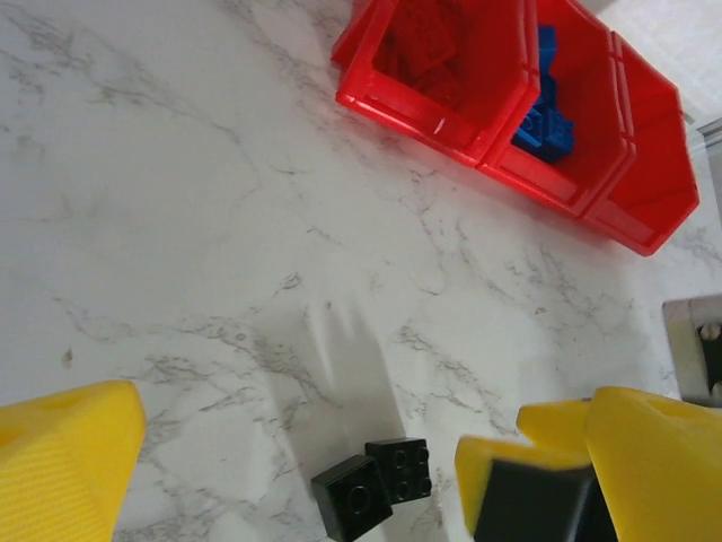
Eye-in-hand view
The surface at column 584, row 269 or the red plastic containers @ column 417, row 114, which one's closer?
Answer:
The red plastic containers @ column 417, row 114
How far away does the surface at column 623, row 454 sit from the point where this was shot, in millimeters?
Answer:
About 82 millimeters
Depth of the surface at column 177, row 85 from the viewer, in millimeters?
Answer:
About 255 millimeters
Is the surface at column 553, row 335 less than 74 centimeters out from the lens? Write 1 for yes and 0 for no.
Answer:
1
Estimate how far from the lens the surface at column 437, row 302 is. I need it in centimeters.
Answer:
About 31.7 centimeters
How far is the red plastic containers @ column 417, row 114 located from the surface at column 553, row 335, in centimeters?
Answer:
About 21.8 centimeters
